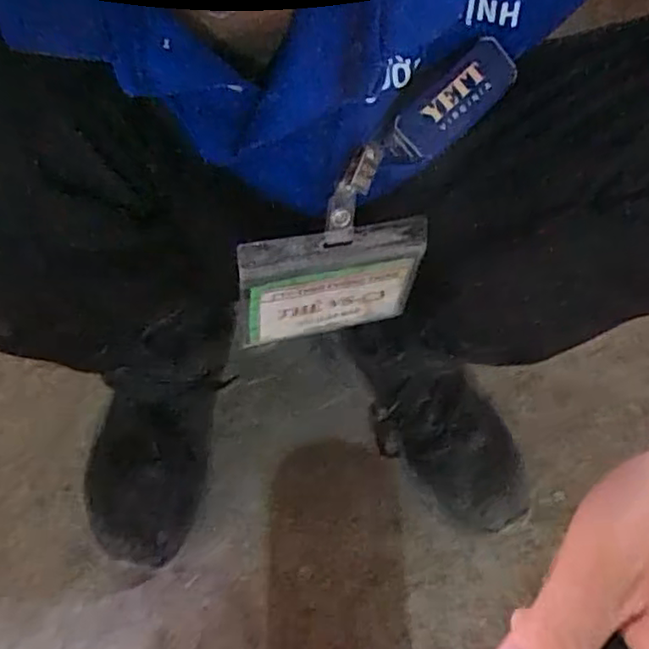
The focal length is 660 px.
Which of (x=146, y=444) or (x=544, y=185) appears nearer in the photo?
(x=544, y=185)

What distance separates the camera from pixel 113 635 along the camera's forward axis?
0.480m

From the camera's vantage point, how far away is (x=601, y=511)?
21.0 cm

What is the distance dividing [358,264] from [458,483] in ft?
0.853

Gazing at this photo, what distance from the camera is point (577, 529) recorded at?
211mm

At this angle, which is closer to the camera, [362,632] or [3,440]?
[362,632]

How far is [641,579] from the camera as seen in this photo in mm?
194

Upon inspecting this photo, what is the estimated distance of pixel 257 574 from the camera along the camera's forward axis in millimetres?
519

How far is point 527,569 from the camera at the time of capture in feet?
1.791

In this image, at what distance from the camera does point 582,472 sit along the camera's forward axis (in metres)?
0.586

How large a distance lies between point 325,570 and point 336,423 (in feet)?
0.433

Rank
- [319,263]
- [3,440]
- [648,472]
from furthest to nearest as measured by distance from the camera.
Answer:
1. [3,440]
2. [319,263]
3. [648,472]

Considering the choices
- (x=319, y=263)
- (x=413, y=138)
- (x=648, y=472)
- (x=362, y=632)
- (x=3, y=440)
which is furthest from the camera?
(x=3, y=440)

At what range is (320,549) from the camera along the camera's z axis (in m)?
0.535

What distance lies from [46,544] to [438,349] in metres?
0.343

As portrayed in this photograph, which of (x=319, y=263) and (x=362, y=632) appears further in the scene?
(x=362, y=632)

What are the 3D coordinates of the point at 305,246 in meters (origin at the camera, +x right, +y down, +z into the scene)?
(-0.009, -0.039, 0.325)

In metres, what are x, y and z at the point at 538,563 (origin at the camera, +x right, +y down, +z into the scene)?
(0.179, 0.199, 0.548)

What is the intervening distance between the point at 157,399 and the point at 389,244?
254 millimetres

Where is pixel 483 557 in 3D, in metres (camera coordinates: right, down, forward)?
(0.134, 0.197, 0.552)

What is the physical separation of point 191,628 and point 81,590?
89 millimetres

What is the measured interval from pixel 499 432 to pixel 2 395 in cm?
44.5

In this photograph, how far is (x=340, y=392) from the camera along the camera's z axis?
0.618 m
